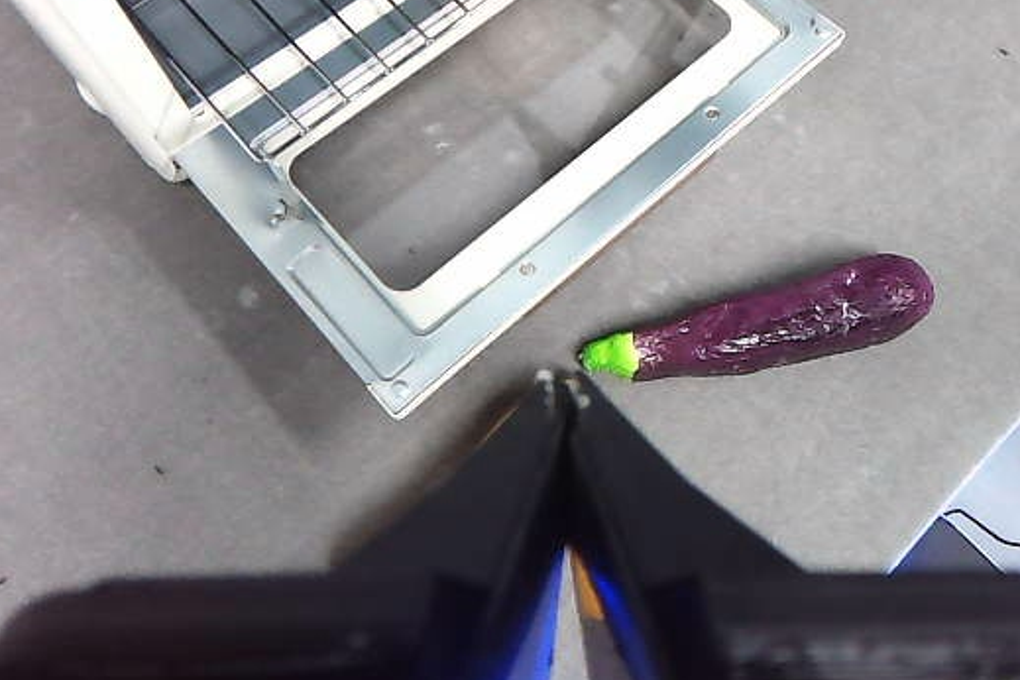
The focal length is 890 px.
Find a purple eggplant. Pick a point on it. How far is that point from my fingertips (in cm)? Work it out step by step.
Where the fingertips would meet: pixel (572, 435), depth ≈ 12.3 cm
Purple eggplant: pixel (861, 303), depth ≈ 40.1 cm
Ahead = object depth − fingertip depth = 40.1 − 12.3 = 27.8 cm
Right of the fingertips ≈ 13.2 cm
Down from the fingertips ≈ 0.7 cm
Straight-line distance = √(ahead² + right² + down²) = √(27.8² + 13.2² + 0.7²) = 30.8 cm
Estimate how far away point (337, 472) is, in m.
0.400
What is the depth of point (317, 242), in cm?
39.8
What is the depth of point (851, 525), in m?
0.399
